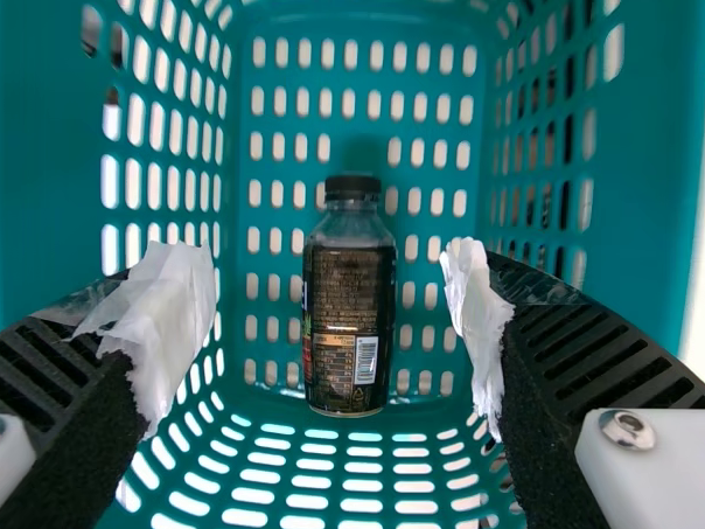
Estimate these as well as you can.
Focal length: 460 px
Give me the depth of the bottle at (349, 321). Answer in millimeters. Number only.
301
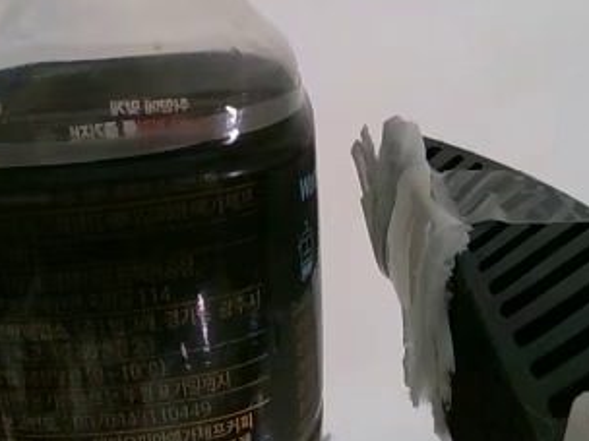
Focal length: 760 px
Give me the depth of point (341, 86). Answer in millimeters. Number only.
661
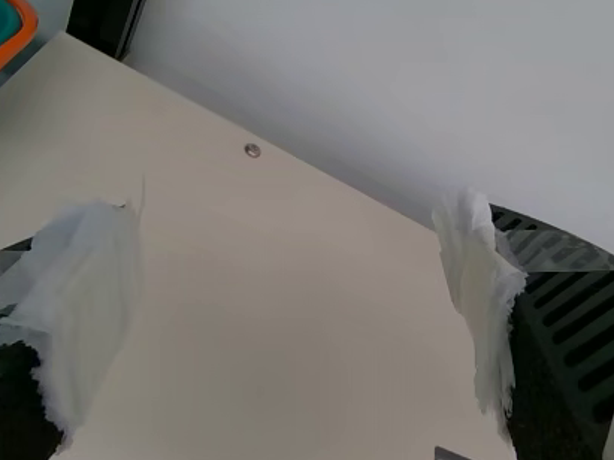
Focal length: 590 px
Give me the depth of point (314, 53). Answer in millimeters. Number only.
487
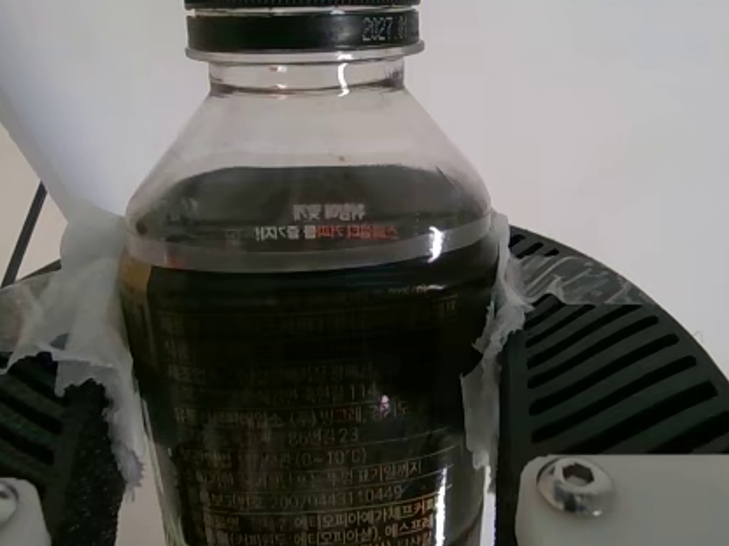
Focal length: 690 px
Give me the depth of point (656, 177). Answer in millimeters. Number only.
646
